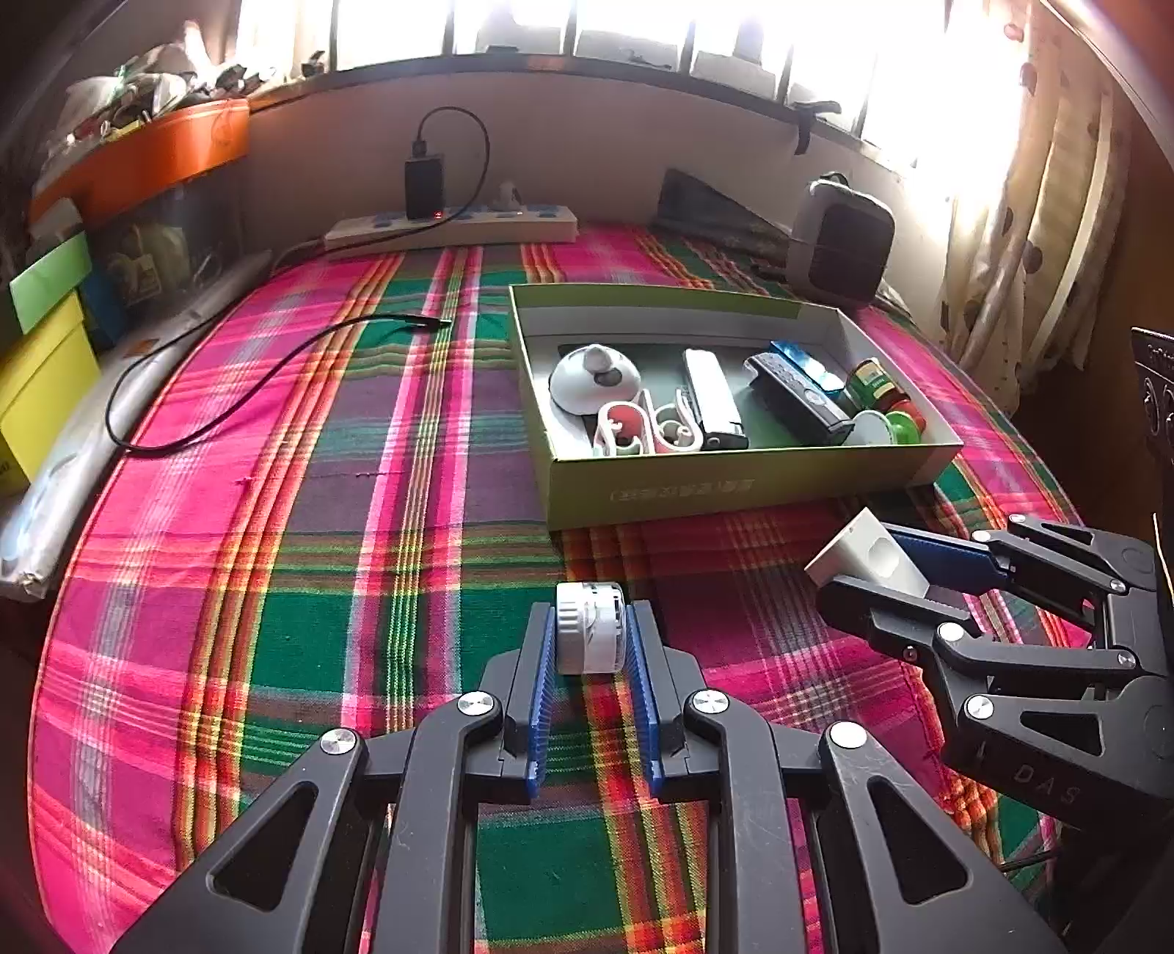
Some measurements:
Suppose the small white ridged wheel at (588, 610) were placed in the white power strip at (536, 223)'s spot. Would it appear larger in the camera image than it does now? no
Pushing it away from the image centre, which direction does the plaid cloth at (336, 561) go: left or right? left
